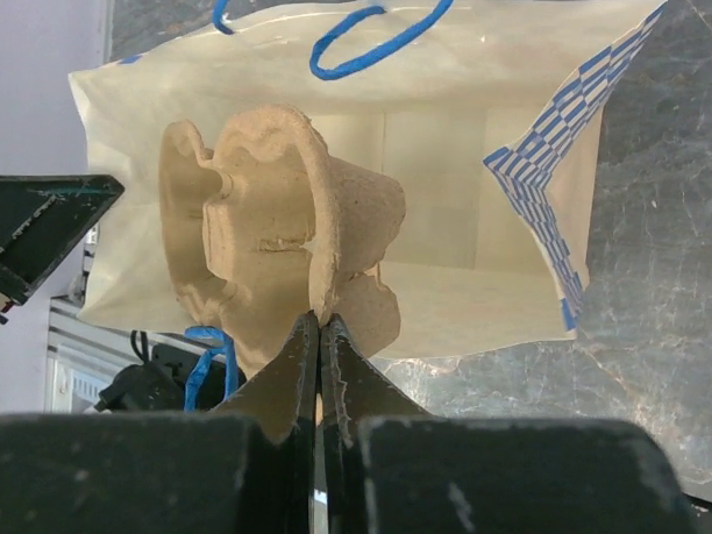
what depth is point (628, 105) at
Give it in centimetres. 41.5
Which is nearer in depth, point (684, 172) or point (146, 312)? point (146, 312)
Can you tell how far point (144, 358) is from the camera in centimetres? 62.3
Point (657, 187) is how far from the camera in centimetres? 41.1
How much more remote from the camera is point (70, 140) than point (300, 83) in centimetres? 39.3
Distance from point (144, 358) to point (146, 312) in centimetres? 38.1
